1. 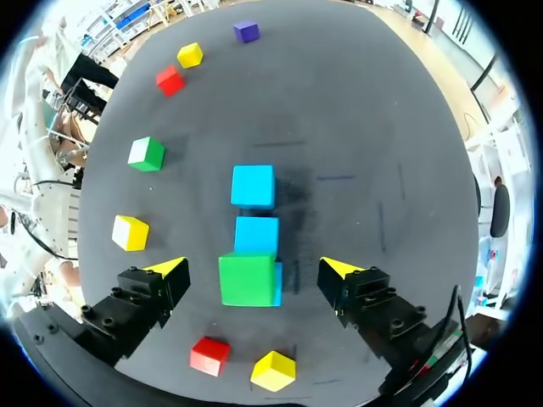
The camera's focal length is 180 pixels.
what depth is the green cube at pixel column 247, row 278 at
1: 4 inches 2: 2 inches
1
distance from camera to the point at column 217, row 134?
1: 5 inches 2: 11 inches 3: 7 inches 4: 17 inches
3
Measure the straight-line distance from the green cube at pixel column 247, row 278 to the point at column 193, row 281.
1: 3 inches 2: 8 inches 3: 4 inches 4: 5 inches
3
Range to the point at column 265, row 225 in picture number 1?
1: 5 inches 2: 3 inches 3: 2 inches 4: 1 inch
1
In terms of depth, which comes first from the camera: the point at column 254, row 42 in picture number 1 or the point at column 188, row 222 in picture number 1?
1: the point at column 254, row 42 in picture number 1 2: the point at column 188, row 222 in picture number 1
2
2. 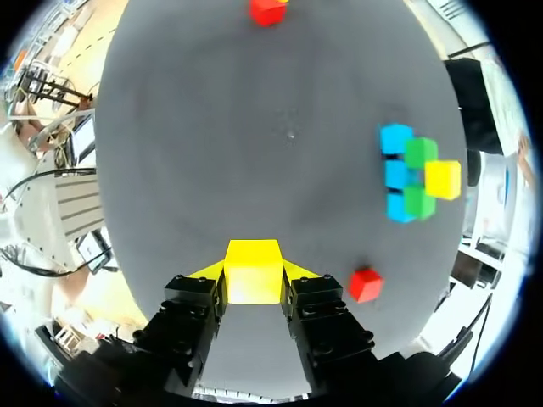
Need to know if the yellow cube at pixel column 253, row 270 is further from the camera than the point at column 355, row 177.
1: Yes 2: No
2
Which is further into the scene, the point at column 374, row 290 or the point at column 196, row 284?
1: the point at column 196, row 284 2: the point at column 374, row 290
2
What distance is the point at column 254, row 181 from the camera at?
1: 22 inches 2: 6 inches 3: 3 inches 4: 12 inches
2
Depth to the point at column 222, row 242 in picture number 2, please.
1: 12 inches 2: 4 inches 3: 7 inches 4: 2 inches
3
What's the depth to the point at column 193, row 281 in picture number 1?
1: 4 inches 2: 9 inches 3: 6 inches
3
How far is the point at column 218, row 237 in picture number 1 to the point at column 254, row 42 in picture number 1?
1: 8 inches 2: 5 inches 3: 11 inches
3
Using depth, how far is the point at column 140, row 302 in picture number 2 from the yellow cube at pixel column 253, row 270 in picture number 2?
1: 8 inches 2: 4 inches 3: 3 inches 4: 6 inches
1
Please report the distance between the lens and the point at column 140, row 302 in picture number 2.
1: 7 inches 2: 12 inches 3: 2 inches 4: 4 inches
1
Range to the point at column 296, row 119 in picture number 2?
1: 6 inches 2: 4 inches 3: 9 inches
1
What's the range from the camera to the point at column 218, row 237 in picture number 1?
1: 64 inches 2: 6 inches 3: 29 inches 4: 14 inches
2
